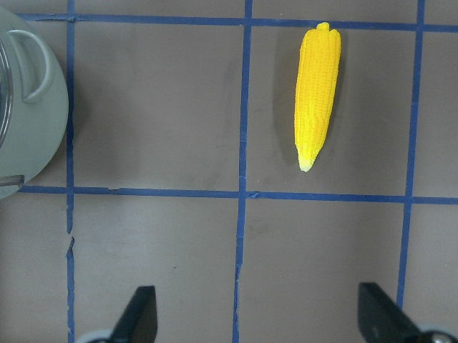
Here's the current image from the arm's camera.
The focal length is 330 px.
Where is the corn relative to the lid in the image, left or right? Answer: Right.
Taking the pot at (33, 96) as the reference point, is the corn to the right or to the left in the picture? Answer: Right.
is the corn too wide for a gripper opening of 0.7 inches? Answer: Yes.
